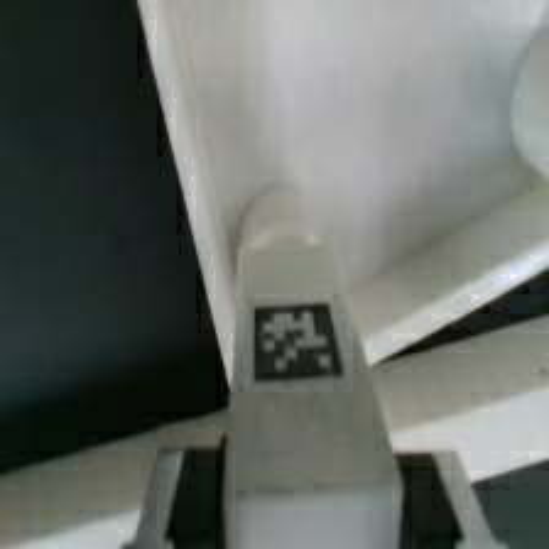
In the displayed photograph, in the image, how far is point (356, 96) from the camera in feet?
0.493

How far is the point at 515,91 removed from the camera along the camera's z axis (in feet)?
0.508

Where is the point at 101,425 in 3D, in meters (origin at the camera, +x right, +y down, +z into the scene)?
(-0.079, 0.039, 0.174)

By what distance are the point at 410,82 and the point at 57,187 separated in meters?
0.139

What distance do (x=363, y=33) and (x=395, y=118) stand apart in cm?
2.3

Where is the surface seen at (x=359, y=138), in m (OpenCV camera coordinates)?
(0.032, -0.029, 0.154)

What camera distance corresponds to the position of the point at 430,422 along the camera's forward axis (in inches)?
6.07

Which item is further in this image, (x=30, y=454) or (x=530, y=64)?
(x=30, y=454)

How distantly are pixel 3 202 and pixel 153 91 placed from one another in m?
0.064

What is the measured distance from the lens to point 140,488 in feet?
0.509

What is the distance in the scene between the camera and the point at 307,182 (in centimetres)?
15.6

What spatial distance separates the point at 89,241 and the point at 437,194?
0.143 m

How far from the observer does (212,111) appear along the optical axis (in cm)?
14.7

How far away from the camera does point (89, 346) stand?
166 millimetres

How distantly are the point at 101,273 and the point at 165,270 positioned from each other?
2.5 centimetres

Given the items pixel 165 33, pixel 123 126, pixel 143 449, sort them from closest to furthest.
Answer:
pixel 165 33 → pixel 123 126 → pixel 143 449

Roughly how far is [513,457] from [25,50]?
208 millimetres

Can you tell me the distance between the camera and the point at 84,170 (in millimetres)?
150

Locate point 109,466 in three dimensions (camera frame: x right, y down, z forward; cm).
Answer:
(-7.2, 4.7, 16.5)

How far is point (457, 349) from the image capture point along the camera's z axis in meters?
0.177

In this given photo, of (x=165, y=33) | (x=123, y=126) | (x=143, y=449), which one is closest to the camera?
(x=165, y=33)

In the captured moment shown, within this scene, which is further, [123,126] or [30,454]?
[30,454]

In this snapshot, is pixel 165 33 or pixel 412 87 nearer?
pixel 165 33
